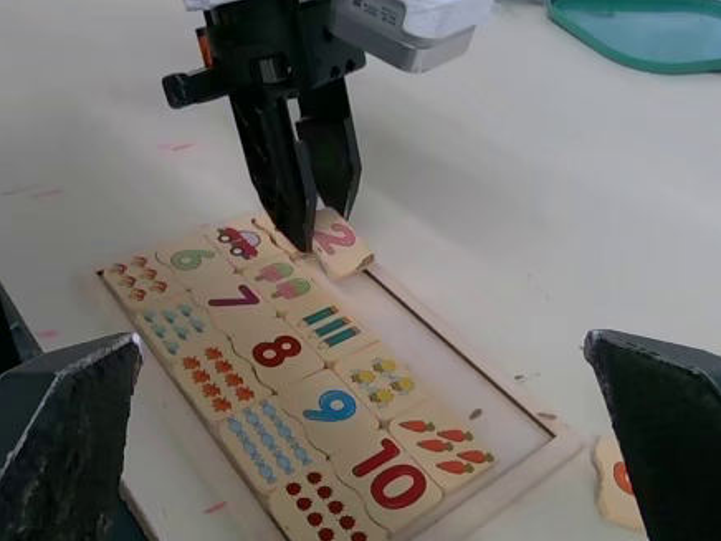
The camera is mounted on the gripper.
does the camera sit more than 0.2m from the spot at pixel column 37, row 220
[a] No [b] Yes
b
does the camera sit more than 0.09m from the spot at pixel column 374, row 528
[a] Yes [b] No
a
does the camera sit more than 0.14m from the spot at pixel column 293, row 386
[a] Yes [b] No
a
does the camera sit more than 0.4m from the spot at pixel column 528, row 435
[a] No [b] Yes
a
does the camera sit more than 0.05m from the spot at pixel column 642, row 475
[a] Yes [b] No
a
does the camera sit more than 0.2m from the spot at pixel column 35, row 379
[a] No [b] Yes
a
